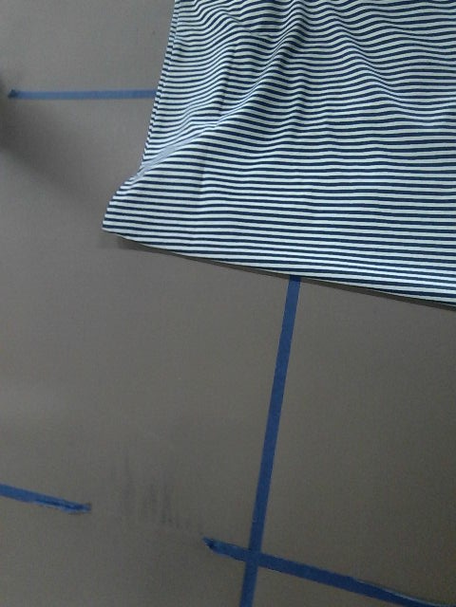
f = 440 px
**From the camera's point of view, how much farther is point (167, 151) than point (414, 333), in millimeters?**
around 79 millimetres

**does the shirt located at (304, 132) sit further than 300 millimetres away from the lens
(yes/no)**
yes

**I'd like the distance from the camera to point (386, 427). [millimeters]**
around 333 millimetres

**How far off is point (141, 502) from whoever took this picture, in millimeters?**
around 363 millimetres

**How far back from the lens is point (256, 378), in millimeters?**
around 362 millimetres

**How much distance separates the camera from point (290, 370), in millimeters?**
around 358 millimetres

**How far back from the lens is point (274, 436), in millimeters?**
around 350 millimetres

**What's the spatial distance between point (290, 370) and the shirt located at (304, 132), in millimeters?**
around 213 millimetres

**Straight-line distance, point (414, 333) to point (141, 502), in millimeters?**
around 258 millimetres

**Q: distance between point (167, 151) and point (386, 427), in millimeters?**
around 311 millimetres

